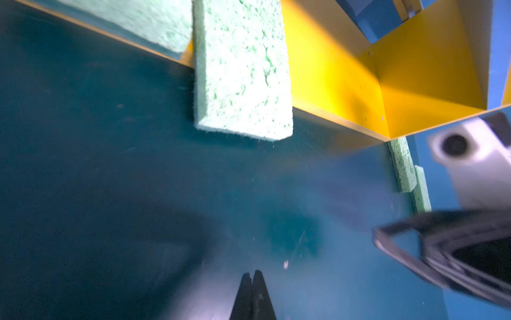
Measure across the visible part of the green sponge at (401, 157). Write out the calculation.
Physical size ≈ 10.4 cm
Edge pixels: (396, 139), (411, 191)
Size in the image = √((411 - 396)² + (191 - 139)²) = 54 px
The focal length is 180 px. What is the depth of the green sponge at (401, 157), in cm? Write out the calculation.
Distance from the camera = focal length · physical size / size in the image = 180 · 10.4 / 54 = 34.7 cm
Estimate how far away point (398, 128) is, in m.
0.342
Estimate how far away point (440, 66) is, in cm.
29.6
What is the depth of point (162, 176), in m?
0.102
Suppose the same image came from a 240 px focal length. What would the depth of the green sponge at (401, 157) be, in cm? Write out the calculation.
Distance from the camera = focal length · physical size / size in the image = 240 · 10.4 / 54 = 46.2 cm
